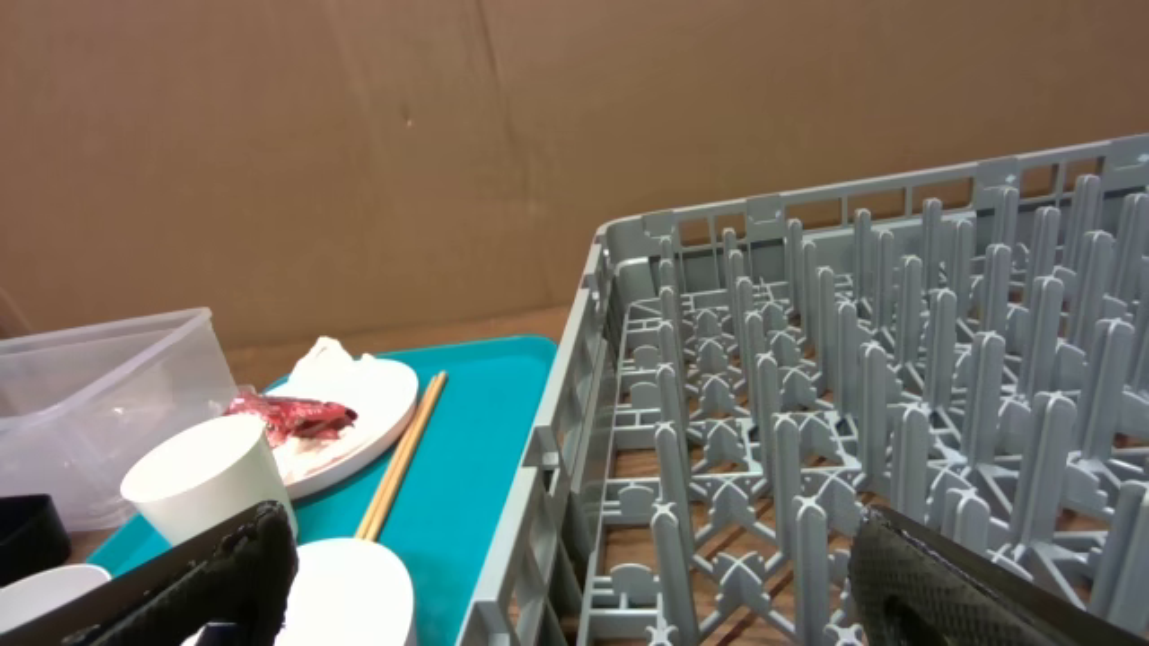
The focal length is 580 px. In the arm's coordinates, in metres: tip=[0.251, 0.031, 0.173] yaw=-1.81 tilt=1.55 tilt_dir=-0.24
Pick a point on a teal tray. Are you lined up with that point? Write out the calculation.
Teal tray: pixel (449, 503)
Where the gripper would land, going straight down: below the image
Offset right in the image ~ -0.121 m
Offset up in the image ~ 0.226 m
Image right, in the arm's axes = (cos(yaw), sin(yaw)) = (cos(-1.81), sin(-1.81)) = (-0.237, -0.972)
Image up, in the arm's axes = (-sin(yaw), cos(yaw)) = (0.972, -0.237)
Move = offset right * image right + offset up * image up = -0.121 * (-0.237, -0.972) + 0.226 * (0.972, -0.237) = (0.248, 0.064) m
New position = tip + move = (0.251, 0.031) + (0.248, 0.064) = (0.499, 0.095) m
Length of the move = sqrt(0.248**2 + 0.064**2) = 0.256 m
Lined up (within 0.02 m)? 0.256 >= 0.02, so no
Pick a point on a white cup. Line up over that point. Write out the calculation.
White cup: pixel (205, 474)
Where the gripper would land, going straight down: below the image
Offset right in the image ~ -0.240 m
Offset up in the image ~ 0.194 m
Image right, in the arm's axes = (cos(yaw), sin(yaw)) = (cos(-1.81), sin(-1.81)) = (-0.237, -0.972)
Image up, in the arm's axes = (-sin(yaw), cos(yaw)) = (0.972, -0.237)
Move = offset right * image right + offset up * image up = -0.240 * (-0.237, -0.972) + 0.194 * (0.972, -0.237) = (0.245, 0.187) m
New position = tip + move = (0.251, 0.031) + (0.245, 0.187) = (0.496, 0.218) m
Length of the move = sqrt(0.245**2 + 0.187**2) = 0.308 m
Lined up before moving (within 0.02 m)? 0.308 >= 0.02, so no
